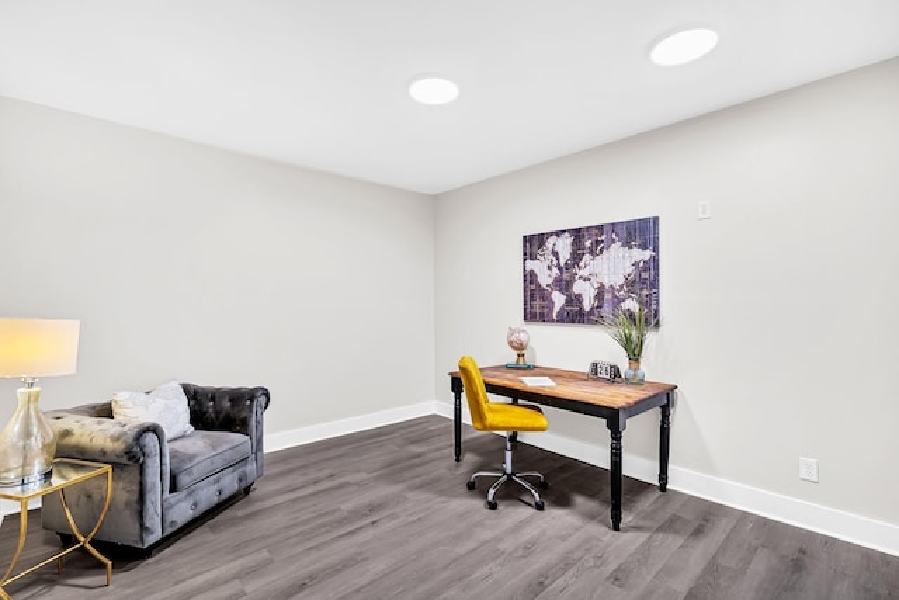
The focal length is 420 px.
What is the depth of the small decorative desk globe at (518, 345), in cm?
360.4
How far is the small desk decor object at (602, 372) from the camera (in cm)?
305.5
